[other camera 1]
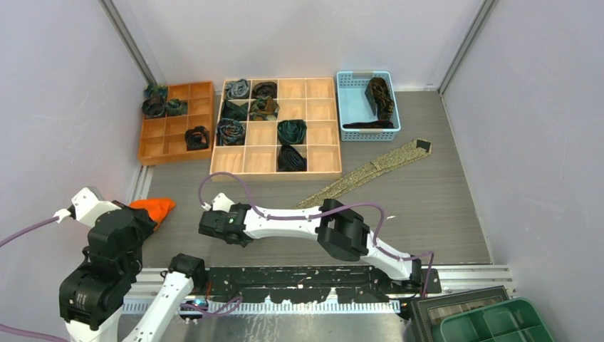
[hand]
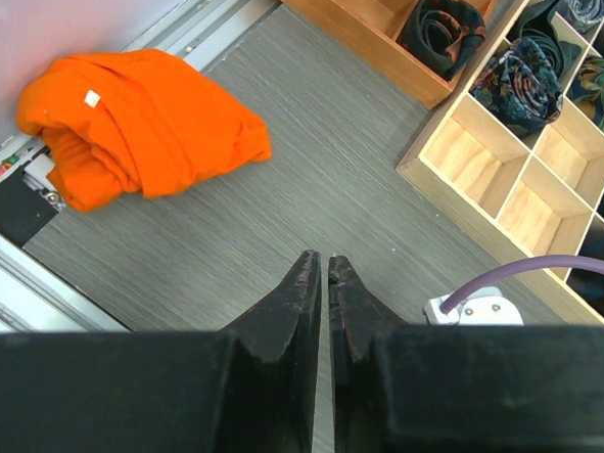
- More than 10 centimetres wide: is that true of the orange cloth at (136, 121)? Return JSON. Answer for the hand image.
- {"estimate": true}
